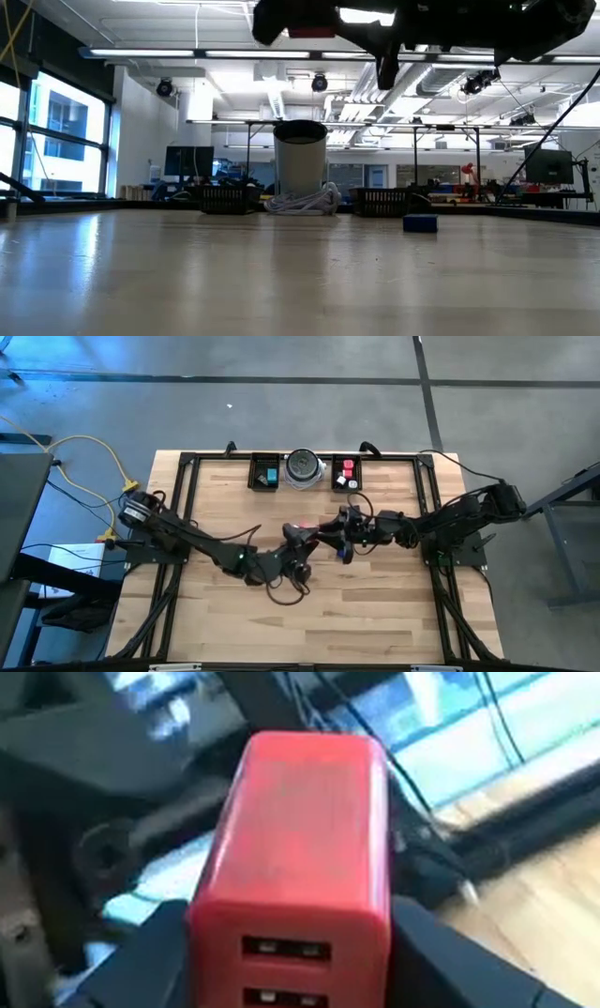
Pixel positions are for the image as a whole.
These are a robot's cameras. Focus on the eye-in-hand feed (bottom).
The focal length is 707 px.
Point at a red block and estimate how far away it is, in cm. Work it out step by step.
Pixel: (293, 871)
Edges: (190, 933), (391, 933)
Size in the image = 391 - 190 = 201 px
Actual size ≈ 2.5 cm
Distance = focal length × actual size / size in the image = 707 × 2.5 / 201 = 8.8 cm
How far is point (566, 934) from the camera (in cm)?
43.2
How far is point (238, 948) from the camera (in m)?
0.091
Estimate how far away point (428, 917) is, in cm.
9.6
